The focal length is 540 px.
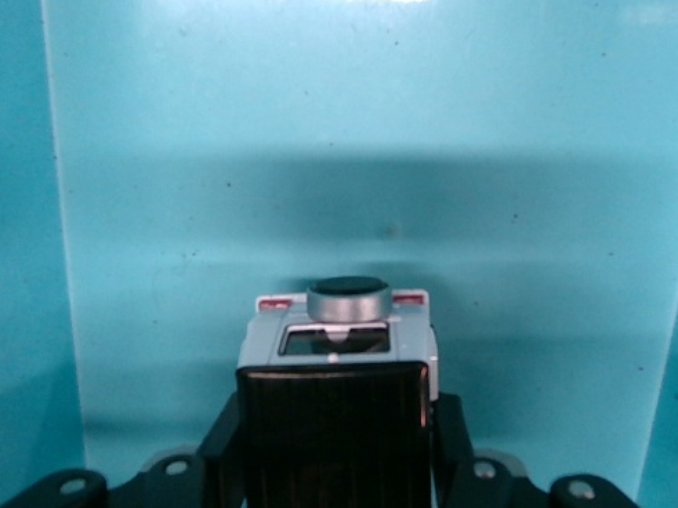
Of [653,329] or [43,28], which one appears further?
[653,329]

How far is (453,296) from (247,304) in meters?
0.072

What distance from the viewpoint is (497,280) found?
0.184 meters

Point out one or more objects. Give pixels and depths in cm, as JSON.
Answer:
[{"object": "bin floor", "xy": [380, 104], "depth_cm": 16.7}, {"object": "jeep toy", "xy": [336, 428], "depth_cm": 12.7}]

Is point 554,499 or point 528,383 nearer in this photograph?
point 554,499

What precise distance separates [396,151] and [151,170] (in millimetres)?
79

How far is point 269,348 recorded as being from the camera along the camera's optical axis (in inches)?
5.20

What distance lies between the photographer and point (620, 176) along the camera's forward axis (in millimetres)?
172

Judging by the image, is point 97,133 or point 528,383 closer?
point 97,133

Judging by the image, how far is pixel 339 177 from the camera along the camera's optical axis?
0.175m

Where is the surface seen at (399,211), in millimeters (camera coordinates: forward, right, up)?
(178, 20, 14)

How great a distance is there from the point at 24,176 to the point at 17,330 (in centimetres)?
4.5

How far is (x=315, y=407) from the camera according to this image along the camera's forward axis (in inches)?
4.96

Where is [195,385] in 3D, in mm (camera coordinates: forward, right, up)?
(199, -51, -47)

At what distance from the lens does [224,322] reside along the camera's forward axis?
19.1 cm

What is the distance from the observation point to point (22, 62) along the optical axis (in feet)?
0.511

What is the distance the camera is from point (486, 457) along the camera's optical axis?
11.9 centimetres

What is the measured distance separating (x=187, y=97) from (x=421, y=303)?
9.6 centimetres
